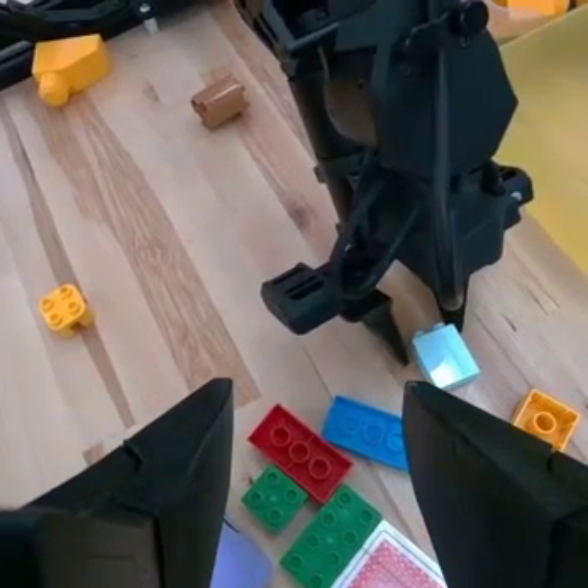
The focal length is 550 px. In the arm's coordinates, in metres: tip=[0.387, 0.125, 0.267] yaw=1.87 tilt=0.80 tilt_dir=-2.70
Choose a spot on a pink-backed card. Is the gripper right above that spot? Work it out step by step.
Pink-backed card: at (390, 578)
Going straight down, the gripper lands at: (344, 506)
Error right in the image ≈ 0.024 m
Error up in the image ≈ -0.040 m
Image right, in the arm's axes = (cos(yaw), sin(yaw)) = (cos(1.87), sin(1.87)) = (-0.295, 0.956)
Image up, in the arm's axes = (-sin(yaw), cos(yaw)) = (-0.956, -0.295)
Move = error right · image right + error up · image up = 0.024 · (-0.295, 0.956) + (-0.040) · (-0.956, -0.295) = (0.031, 0.035) m
New position = tip + move = (0.387, 0.125) + (0.031, 0.035) = (0.418, 0.160) m
Length of the move = √(0.031² + 0.035²) = 0.047 m
Lined up (within 0.02 m)? 0.047 ≥ 0.02, so no
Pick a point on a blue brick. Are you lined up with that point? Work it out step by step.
Blue brick: at (363, 429)
Going straight down, the gripper lands at: (344, 506)
Error right in the image ≈ 0.014 m
Error up in the image ≈ 0.050 m
Image right, in the arm's axes = (cos(yaw), sin(yaw)) = (cos(1.87), sin(1.87)) = (-0.295, 0.956)
Image up, in the arm's axes = (-sin(yaw), cos(yaw)) = (-0.956, -0.295)
Move = error right · image right + error up · image up = 0.014 · (-0.295, 0.956) + 0.050 · (-0.956, -0.295) = (-0.052, -0.001) m
New position = tip + move = (0.387, 0.125) + (-0.052, -0.001) = (0.335, 0.124) m
Length of the move = √((-0.052)² + (-0.001)²) = 0.052 m
Lined up (within 0.02 m)? 0.052 ≥ 0.02, so no
